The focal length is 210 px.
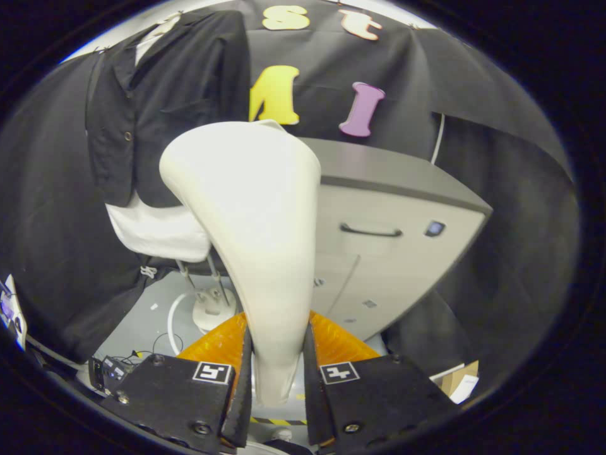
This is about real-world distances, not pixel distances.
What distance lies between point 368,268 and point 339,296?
4.54 inches

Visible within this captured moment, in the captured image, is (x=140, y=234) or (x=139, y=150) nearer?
(x=139, y=150)

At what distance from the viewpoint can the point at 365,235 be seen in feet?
0.895

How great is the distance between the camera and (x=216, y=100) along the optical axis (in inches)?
10.47

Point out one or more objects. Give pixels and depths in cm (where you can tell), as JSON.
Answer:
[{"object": "hanging jacket", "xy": [162, 108], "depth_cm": 21.5}, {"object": "steamer", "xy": [256, 234]}]

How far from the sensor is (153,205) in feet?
1.058

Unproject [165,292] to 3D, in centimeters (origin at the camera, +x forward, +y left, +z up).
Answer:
(108.2, 89.5, -48.7)

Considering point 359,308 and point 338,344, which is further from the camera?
point 359,308

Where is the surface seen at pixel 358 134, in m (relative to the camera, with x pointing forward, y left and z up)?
(0.700, -0.221, 0.404)

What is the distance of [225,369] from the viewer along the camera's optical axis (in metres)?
0.058

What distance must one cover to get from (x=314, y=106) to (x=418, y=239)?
0.616m

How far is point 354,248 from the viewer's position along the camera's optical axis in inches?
11.43

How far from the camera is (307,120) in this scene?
25.37 inches

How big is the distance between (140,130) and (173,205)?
0.178 m

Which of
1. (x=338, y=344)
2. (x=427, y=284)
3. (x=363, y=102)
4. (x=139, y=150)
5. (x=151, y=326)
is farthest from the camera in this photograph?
(x=151, y=326)

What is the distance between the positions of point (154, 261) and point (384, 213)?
4.832 feet

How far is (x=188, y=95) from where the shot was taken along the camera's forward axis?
0.221 metres

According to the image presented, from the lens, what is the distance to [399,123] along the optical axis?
2.138ft
